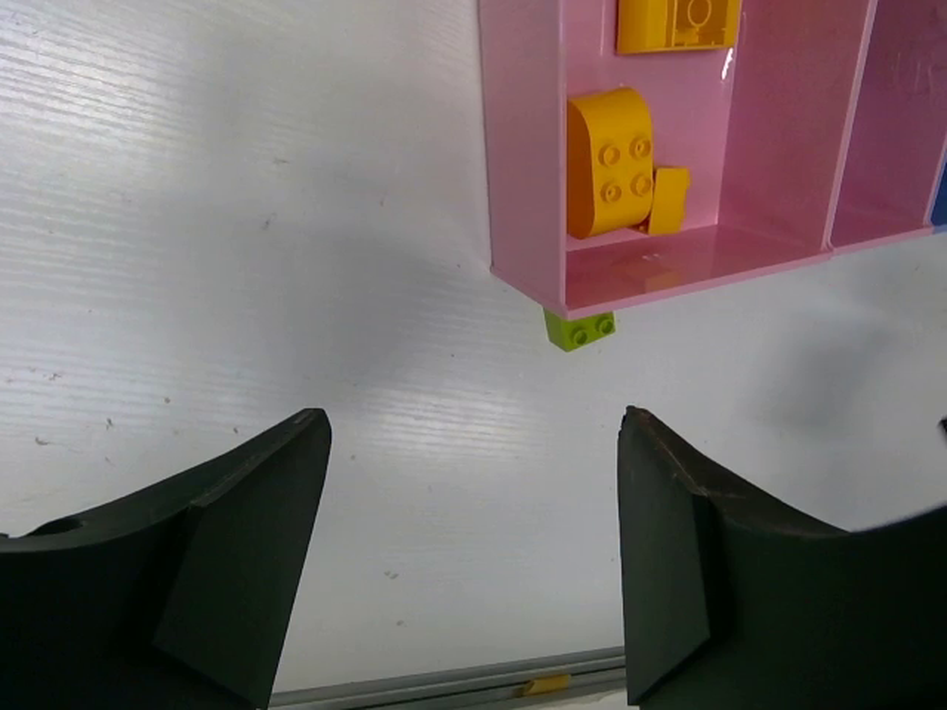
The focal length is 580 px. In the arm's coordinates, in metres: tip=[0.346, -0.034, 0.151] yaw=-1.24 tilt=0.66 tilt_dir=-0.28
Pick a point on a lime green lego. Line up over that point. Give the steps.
Lime green lego: at (567, 333)
Where the gripper would land: (340, 299)
Gap right in the picture ≈ 0.113 m
Gap up in the picture ≈ -0.026 m
Picture right, in the arm's axes = (cos(yaw), sin(yaw)) = (cos(-1.24), sin(-1.24)) = (0.325, -0.946)
Picture up, in the arm's axes = (-sin(yaw), cos(yaw)) = (0.946, 0.325)
Move = gap right * picture right + gap up * picture up = 0.113 * (0.325, -0.946) + (-0.026) * (0.946, 0.325) = (0.012, -0.115) m
Target = tip + move = (0.346, -0.034) + (0.012, -0.115) = (0.358, -0.149) m
Distance to move = sqrt(0.012^2 + (-0.115)^2) = 0.116 m
Lined up already (within 0.02 m)? 0.116 >= 0.02, so no
